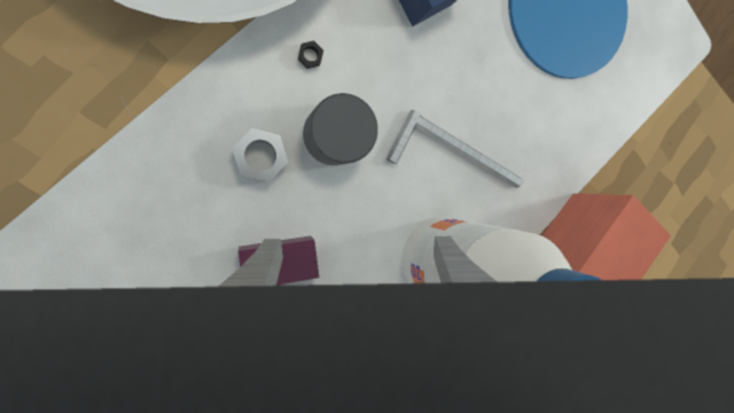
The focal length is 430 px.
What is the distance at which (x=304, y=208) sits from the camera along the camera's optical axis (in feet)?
0.818

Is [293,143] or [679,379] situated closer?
[679,379]

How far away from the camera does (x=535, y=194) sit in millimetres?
288

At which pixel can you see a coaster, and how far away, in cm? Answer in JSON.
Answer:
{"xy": [569, 33], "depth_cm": 28.3}

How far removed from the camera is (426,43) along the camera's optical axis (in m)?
0.262

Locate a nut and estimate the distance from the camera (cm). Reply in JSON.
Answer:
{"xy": [263, 137], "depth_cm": 22.8}

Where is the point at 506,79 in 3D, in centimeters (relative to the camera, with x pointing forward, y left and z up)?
(27.7, -9.0, 8.2)

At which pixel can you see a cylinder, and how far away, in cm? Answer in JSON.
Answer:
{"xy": [341, 130], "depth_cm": 21.9}

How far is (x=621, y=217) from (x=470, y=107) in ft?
0.356

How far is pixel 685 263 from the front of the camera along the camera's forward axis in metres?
0.325

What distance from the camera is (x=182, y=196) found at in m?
0.232

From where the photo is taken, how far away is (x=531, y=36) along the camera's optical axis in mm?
276

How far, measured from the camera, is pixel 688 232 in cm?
32.4

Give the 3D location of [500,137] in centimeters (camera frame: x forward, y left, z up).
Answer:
(27.9, -8.6, 4.5)

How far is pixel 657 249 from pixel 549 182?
73 millimetres

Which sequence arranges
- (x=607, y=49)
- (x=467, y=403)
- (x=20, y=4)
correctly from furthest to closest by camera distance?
(x=607, y=49)
(x=20, y=4)
(x=467, y=403)

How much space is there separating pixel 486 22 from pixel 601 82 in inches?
3.70

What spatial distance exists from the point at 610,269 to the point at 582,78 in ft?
0.428

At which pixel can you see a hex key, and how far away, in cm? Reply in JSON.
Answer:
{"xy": [450, 142], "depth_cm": 26.3}

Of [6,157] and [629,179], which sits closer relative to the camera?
[6,157]

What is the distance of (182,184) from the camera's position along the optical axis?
232mm

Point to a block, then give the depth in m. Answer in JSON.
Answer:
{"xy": [294, 259], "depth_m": 0.233}
